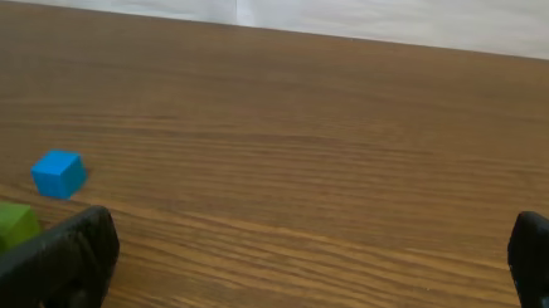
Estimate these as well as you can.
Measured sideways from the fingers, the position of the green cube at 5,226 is 20.5 cm left.
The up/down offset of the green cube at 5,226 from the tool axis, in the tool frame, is 12.6 cm down.
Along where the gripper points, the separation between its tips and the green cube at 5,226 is 12.3 cm.
